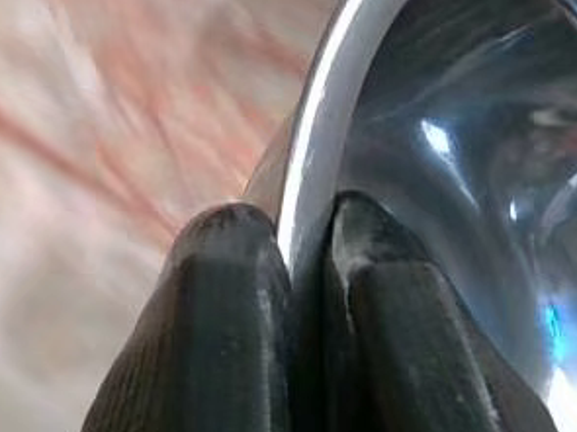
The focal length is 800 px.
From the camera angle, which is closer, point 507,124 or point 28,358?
point 507,124

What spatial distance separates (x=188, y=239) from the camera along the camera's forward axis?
8.1 cm

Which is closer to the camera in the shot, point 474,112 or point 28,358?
point 474,112

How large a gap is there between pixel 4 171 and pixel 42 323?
85 mm

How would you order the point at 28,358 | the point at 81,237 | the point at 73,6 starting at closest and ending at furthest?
the point at 28,358 < the point at 81,237 < the point at 73,6

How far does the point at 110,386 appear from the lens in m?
0.067

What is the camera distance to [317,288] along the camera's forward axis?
0.085 metres

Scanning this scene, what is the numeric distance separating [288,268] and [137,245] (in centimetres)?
26.9

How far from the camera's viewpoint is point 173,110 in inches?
18.21

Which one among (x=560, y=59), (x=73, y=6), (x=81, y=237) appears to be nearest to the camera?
(x=560, y=59)

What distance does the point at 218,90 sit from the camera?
0.528m

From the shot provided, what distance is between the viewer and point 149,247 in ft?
1.138

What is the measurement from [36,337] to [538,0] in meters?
0.193

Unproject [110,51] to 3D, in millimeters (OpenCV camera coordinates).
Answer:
(-109, -100, 474)

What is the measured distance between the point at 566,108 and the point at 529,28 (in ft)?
0.094

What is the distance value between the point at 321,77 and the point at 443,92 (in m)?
0.081

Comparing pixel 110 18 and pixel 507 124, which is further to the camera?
pixel 110 18

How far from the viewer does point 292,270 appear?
0.083m

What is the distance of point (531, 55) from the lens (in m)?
0.172

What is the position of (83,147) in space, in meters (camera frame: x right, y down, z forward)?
(-0.099, -0.033, 0.375)

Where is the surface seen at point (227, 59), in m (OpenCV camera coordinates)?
(-0.045, -0.116, 0.587)

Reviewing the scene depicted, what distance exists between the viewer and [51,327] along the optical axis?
27.5 centimetres
